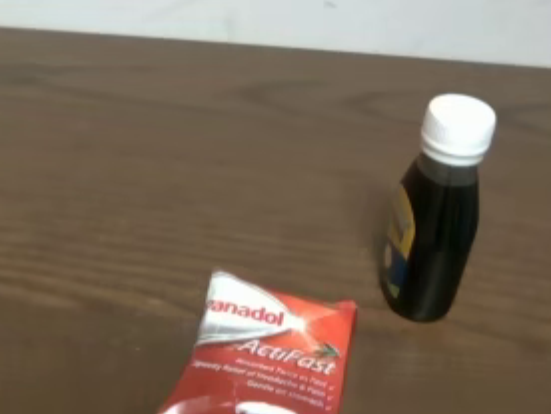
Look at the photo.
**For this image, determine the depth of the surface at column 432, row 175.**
~11.4 in

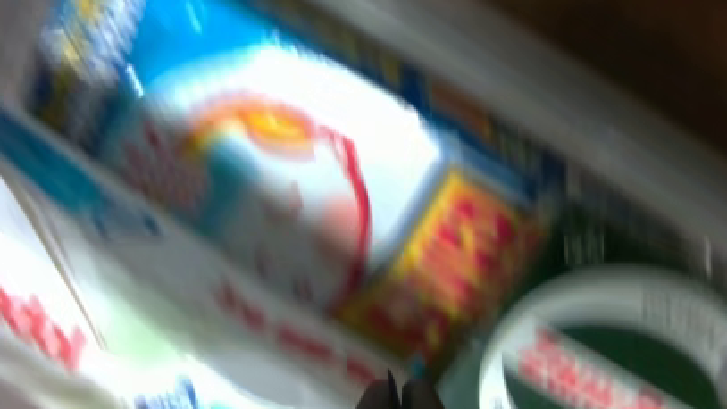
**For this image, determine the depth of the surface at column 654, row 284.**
~4.4 in

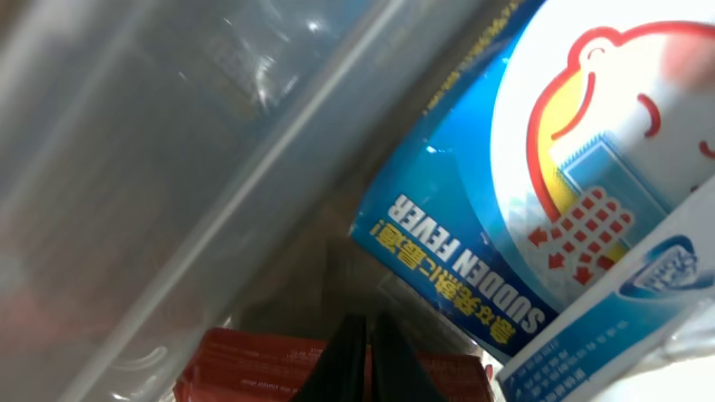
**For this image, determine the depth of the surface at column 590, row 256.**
~3.2 in

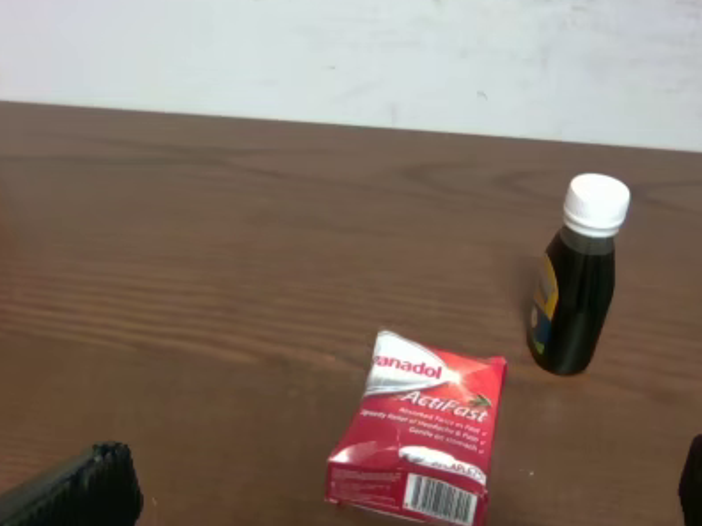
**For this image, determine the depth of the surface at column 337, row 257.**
~16.4 in

